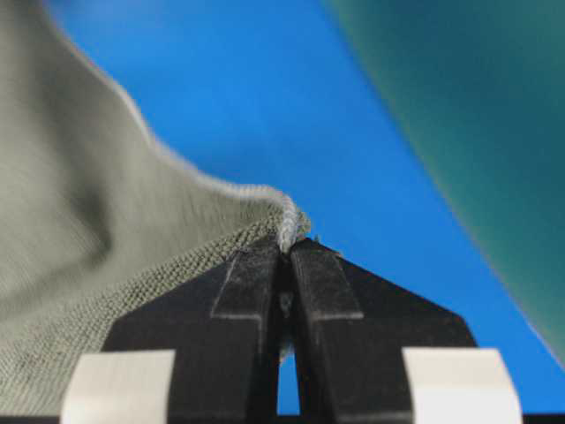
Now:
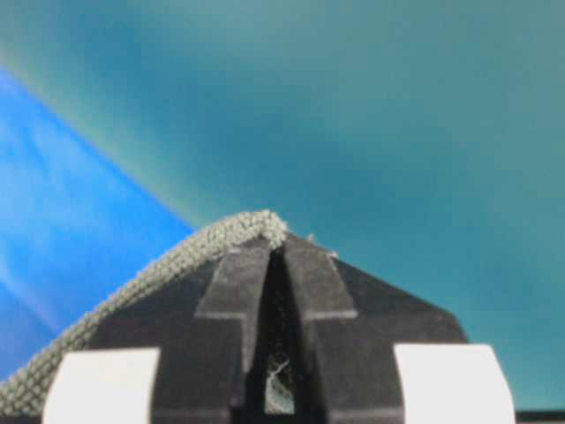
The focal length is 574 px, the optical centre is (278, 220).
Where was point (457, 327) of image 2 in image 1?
on the gripper
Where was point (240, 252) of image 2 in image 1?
moved
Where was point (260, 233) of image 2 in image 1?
moved
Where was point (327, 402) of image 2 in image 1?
on the gripper
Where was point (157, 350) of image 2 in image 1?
on the gripper
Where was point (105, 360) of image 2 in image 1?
on the gripper
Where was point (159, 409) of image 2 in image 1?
on the gripper
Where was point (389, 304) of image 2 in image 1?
on the gripper
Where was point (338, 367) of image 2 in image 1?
on the gripper
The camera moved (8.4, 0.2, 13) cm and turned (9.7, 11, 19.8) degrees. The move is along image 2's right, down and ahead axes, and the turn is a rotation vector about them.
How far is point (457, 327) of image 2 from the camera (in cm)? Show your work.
Same point in image 1: it moves with the camera, so can't triangulate
Estimated depth: about 8.5 cm
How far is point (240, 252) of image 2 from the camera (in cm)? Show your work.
Same point in image 1: it moved, so can't triangulate
Estimated depth: about 12.9 cm
